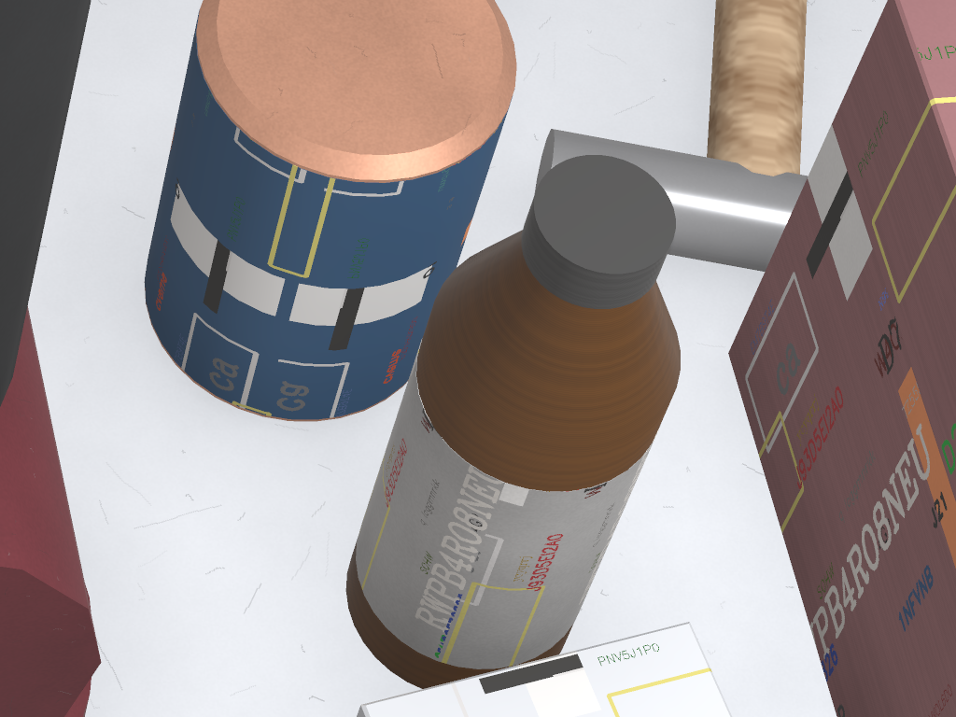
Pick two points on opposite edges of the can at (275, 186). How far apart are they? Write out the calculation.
Actual size ~ 7.3 cm
Opposite edges: (167, 164), (468, 227)
Size in the image = sqrt((468 - 167)**2 + (227 - 164)**2) = 308 px
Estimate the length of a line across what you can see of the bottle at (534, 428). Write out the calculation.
Actual size ~ 5.5 cm
Opposite edges: (410, 376), (639, 473)
Size in the image = sqrt((639 - 410)**2 + (473 - 376)**2) = 249 px
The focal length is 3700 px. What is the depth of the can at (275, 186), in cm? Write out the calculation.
Distance = focal length * actual size / size in the image = 3700 * 7.3 / 308 = 87.7 cm
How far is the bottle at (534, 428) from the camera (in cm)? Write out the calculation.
Distance = focal length * actual size / size in the image = 3700 * 5.5 / 249 = 81.7 cm
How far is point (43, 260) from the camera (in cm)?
92.5
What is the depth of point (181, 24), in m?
0.974
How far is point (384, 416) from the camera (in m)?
0.919
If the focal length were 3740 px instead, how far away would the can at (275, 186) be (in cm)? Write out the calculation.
Distance = focal length * actual size / size in the image = 3740 * 7.3 / 308 = 88.6 cm
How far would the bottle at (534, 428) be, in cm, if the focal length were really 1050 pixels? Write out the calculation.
Distance = focal length * actual size / size in the image = 1050 * 5.5 / 249 = 23.2 cm
